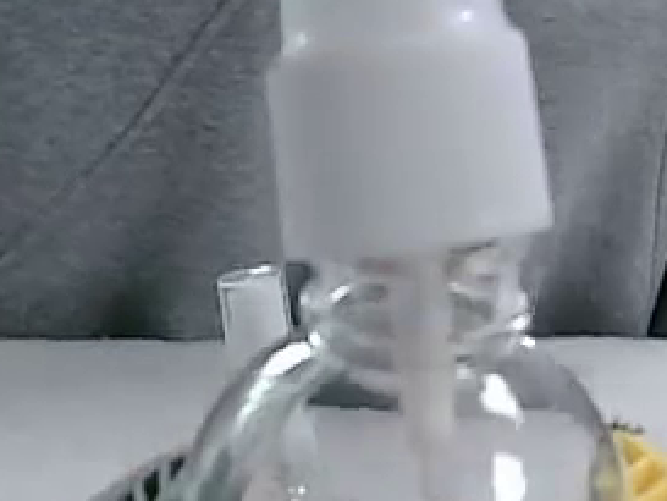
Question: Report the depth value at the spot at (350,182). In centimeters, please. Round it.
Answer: Roughly 9 cm.

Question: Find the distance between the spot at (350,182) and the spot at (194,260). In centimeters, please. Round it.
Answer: approx 41 cm

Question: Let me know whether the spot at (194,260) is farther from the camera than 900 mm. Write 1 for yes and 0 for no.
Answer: 0

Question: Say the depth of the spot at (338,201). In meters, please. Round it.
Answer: 0.09 m from the camera.

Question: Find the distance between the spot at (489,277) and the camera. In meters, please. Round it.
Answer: It's 0.09 m away.

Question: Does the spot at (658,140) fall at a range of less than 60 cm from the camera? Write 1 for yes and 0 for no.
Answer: 1

